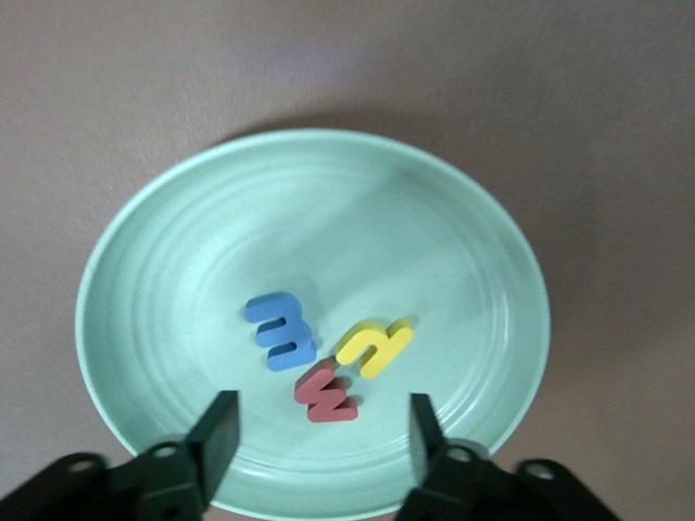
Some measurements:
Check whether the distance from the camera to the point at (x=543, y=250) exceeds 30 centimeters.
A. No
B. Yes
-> A.
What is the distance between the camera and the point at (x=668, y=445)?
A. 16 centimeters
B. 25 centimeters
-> B.
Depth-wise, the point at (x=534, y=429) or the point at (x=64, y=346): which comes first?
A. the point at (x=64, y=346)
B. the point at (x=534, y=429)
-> A.
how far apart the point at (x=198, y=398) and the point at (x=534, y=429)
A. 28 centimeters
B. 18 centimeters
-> B.
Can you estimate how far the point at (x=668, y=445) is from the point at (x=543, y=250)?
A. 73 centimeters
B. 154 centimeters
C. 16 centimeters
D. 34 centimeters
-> C.
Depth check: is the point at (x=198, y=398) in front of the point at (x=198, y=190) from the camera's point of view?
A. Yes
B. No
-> B.
